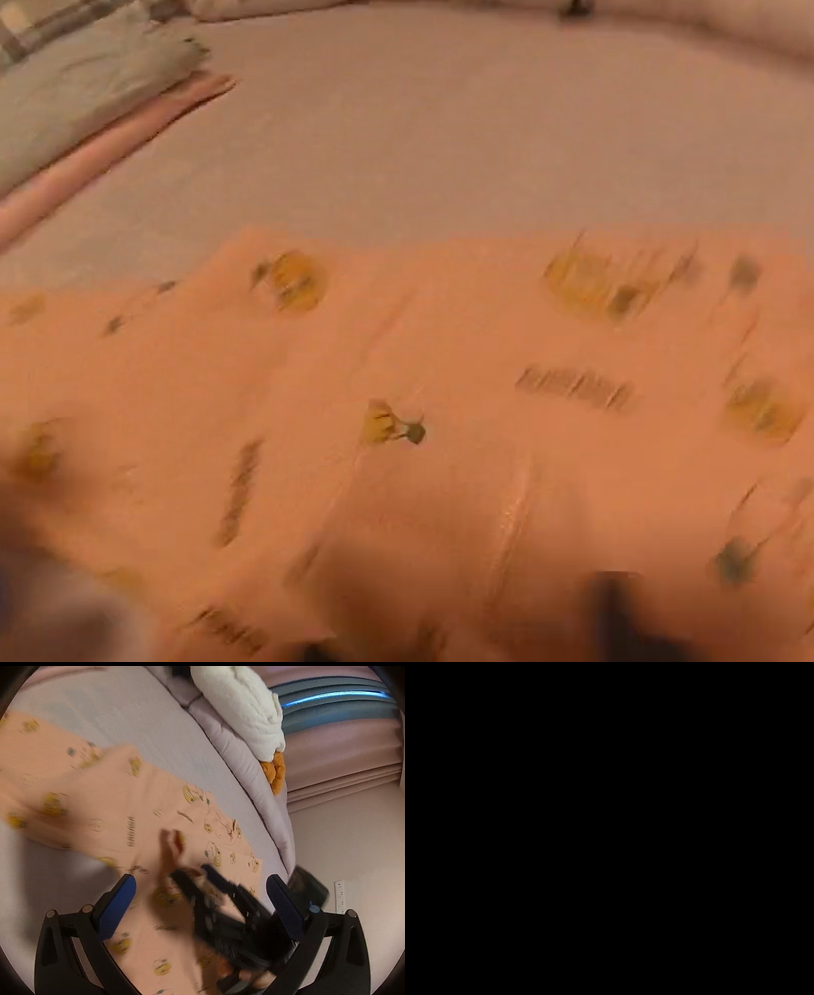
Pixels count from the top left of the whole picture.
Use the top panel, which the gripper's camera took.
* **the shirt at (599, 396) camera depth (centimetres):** 15.5
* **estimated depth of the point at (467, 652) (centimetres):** 11.7
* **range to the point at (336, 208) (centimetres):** 24.9
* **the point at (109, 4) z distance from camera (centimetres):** 56.1
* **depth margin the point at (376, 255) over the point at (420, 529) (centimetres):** 7.9
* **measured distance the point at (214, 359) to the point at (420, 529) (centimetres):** 9.8
